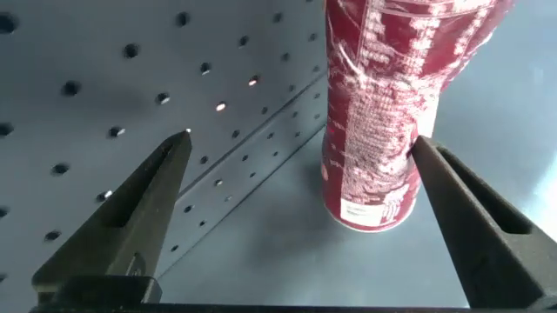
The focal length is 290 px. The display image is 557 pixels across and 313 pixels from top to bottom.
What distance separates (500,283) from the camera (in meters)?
0.076

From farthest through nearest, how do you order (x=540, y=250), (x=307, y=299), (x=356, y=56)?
(x=307, y=299)
(x=356, y=56)
(x=540, y=250)

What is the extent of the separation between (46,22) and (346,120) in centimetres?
11.1

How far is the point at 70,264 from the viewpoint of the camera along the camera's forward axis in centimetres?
6.7

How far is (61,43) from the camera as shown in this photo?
3.58 inches

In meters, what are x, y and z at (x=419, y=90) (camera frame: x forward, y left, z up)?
(0.104, -0.052, 0.026)

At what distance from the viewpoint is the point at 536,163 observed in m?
0.213

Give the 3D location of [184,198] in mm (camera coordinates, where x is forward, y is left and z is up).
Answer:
(177, 59, -24)

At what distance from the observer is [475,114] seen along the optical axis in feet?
0.798

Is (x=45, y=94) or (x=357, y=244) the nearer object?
(x=45, y=94)

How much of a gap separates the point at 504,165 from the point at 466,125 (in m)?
0.043

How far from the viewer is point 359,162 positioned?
136 mm

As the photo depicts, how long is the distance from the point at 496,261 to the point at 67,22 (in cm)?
14.6

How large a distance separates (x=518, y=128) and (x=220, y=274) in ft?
0.869

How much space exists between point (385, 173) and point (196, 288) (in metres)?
0.153

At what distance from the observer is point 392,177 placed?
0.452ft

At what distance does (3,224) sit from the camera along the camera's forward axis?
0.109 metres

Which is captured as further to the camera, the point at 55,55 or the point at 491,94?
the point at 491,94

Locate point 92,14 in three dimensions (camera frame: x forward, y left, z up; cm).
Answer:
(9.2, 6.1, 4.8)

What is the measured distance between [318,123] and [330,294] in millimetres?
135

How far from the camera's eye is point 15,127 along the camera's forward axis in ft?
0.310

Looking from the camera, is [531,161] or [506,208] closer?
[506,208]

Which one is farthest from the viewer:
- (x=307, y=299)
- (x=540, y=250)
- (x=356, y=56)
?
(x=307, y=299)
